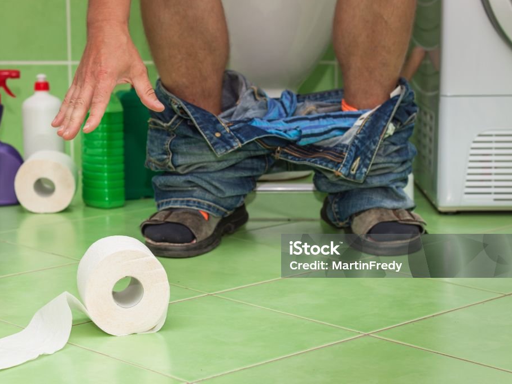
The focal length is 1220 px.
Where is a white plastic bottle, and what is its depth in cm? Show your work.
Position in the image: (40, 120)
Endpoints: (40, 74), (40, 149)
Apparent span = 149 - 74 = 75 px
True span ≈ 15.3 cm
Depth = focal length × true span / apparent span = 1220 × 15.3 / 75 = 248.9 cm
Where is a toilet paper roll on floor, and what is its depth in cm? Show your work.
Position in the image: (46, 182)
Endpoints: (23, 206), (70, 157)
Apparent span = √((70 - 23)² + (206 - 157)²) = 68 px
True span ≈ 12.9 cm
Depth = focal length × true span / apparent span = 1220 × 12.9 / 68 = 231.4 cm
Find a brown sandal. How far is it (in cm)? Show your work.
Position in the image: (197, 228)
Endpoints: (146, 239), (248, 218)
Apparent span = √((248 - 146)² + (239 - 218)²) = 104 px
True span ≈ 17.1 cm
Depth = focal length × true span / apparent span = 1220 × 17.1 / 104 = 200.6 cm
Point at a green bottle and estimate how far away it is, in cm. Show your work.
Position in the image: (105, 160)
Endpoints: (100, 207), (113, 94)
Apparent span = √((113 - 100)² + (207 - 94)²) = 114 px
True span ≈ 22.3 cm
Depth = focal length × true span / apparent span = 1220 × 22.3 / 114 = 238.6 cm
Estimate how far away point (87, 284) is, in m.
1.63
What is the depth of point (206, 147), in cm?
202.5
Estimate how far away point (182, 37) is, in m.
1.99
